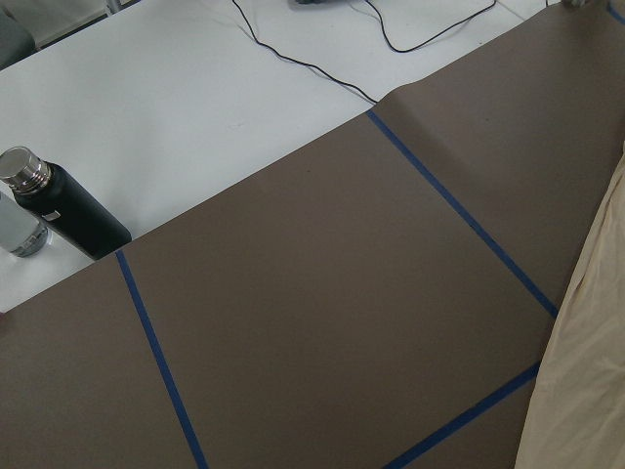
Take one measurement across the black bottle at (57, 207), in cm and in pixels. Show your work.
Real size ≈ 6.5 cm
Edge pixels: (46, 223), (76, 182)
Size in the image = √((76 − 46)² + (223 − 182)²) = 51 px
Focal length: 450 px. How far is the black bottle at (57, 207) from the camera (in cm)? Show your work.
Distance from the camera = focal length × real size ÷ size in the image = 450 × 6.5 ÷ 51 = 57.4 cm
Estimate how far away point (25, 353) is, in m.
0.557
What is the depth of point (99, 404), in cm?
51.4
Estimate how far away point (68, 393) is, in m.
0.525
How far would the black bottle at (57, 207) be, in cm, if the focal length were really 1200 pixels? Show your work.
Distance from the camera = focal length × real size ÷ size in the image = 1200 × 6.5 ÷ 51 = 152.9 cm
